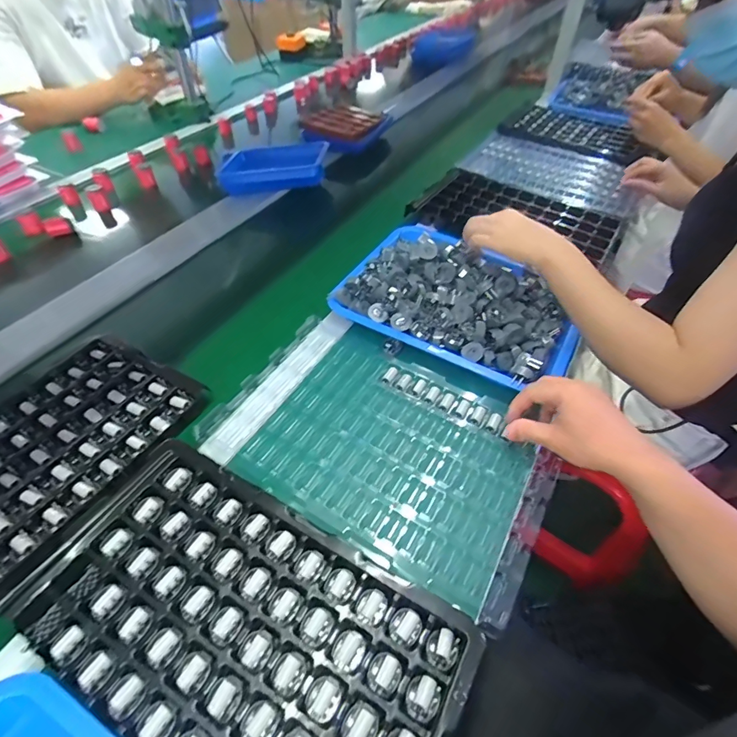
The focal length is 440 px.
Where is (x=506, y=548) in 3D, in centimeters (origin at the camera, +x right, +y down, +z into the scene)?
(13.6, 17.6, 43.1)

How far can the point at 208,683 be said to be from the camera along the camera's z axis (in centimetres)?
34.0

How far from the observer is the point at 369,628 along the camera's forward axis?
1.193 feet

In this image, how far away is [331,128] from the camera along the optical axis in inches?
40.75

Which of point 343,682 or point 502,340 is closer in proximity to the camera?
point 343,682

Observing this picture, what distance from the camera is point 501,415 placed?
0.52m

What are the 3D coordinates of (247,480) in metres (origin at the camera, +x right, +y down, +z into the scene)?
(-0.130, 0.120, 0.470)

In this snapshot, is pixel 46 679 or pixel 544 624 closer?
pixel 46 679

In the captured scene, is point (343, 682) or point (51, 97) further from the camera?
point (51, 97)

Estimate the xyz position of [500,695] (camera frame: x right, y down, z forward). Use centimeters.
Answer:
(13.9, 34.4, 46.3)

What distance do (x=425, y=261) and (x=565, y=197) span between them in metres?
0.43

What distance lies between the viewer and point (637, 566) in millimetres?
952

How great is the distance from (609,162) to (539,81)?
0.72 m

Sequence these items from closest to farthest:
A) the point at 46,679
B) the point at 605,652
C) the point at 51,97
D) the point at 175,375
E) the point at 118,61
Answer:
the point at 46,679 → the point at 175,375 → the point at 605,652 → the point at 51,97 → the point at 118,61

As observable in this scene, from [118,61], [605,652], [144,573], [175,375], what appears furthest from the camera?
[118,61]

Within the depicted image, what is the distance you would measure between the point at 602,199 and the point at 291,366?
75.4 cm

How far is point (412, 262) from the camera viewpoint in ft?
2.05

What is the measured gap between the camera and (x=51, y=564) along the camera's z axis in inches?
15.09

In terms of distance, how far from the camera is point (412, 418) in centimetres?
51.8

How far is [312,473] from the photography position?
1.556 feet

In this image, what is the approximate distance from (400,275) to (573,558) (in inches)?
32.73

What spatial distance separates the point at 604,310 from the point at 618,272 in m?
0.68

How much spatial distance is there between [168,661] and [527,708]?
354 mm
